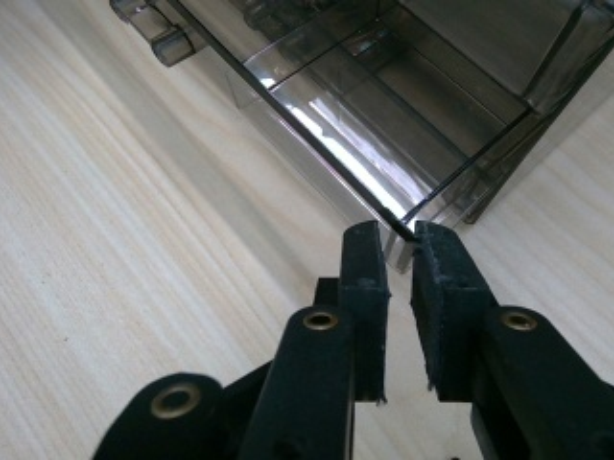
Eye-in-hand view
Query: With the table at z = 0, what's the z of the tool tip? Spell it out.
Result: Fifty-one millimetres.
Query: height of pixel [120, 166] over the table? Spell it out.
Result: Zero millimetres.
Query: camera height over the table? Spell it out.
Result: One hundred fifty-nine millimetres.
